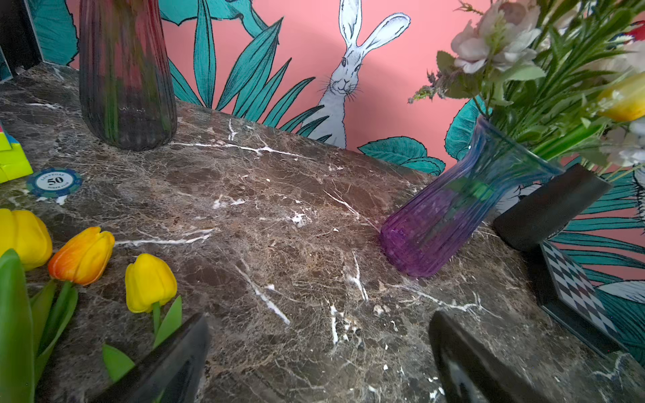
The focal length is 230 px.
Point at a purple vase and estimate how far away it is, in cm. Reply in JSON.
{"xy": [424, 232], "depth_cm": 31.7}
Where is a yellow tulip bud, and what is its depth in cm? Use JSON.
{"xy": [151, 283], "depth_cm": 18.7}
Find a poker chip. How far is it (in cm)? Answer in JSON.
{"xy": [54, 182], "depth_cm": 23.8}
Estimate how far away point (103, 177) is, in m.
0.267
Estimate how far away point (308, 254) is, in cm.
31.1
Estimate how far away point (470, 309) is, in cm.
36.8
